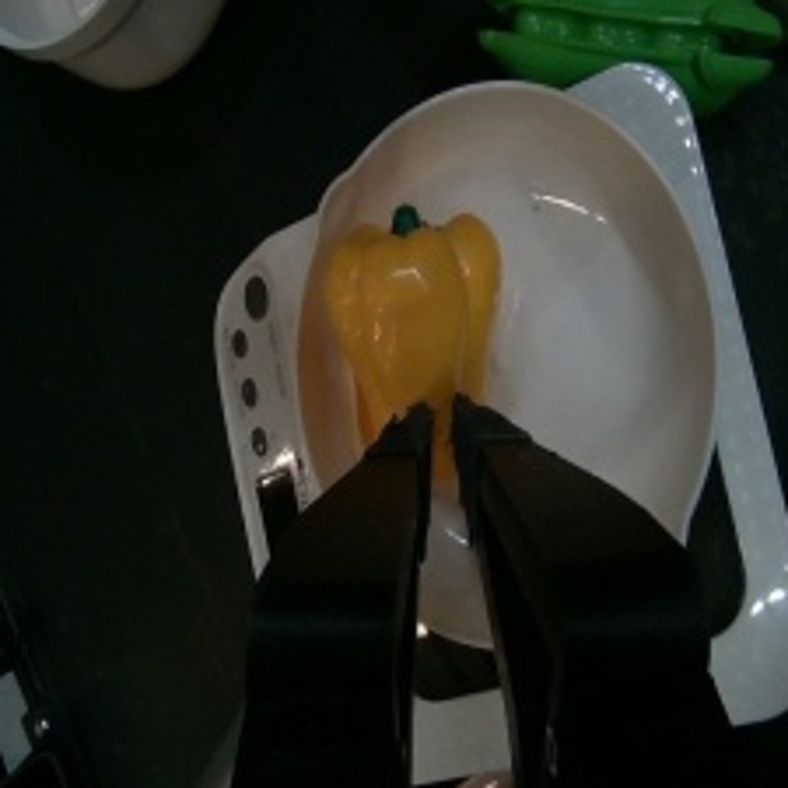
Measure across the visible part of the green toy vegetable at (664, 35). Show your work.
Real size ≈ 8.9 cm
Endpoints: (489, 2), (772, 56)
Size in pixels = sqrt((772 - 489)^2 + (56 - 2)^2) = 288 px
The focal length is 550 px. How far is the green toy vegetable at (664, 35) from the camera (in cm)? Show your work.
Distance from the camera = focal length * real size / size in pixels = 550 * 8.9 / 288 = 17.0 cm
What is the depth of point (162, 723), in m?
0.24
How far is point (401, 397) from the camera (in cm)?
14.3
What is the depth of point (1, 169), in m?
0.28
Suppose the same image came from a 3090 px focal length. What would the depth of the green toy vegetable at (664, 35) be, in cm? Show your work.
Distance from the camera = focal length * real size / size in pixels = 3090 * 8.9 / 288 = 95.5 cm
